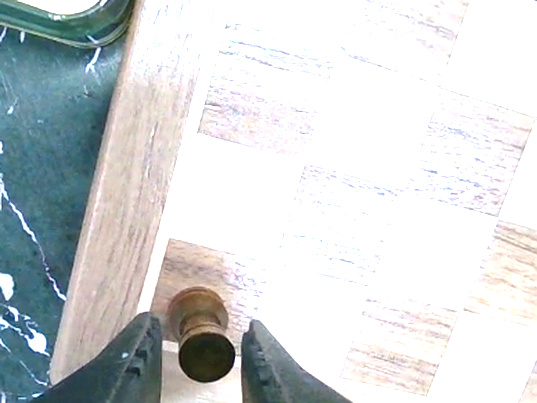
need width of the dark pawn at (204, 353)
0.014 meters

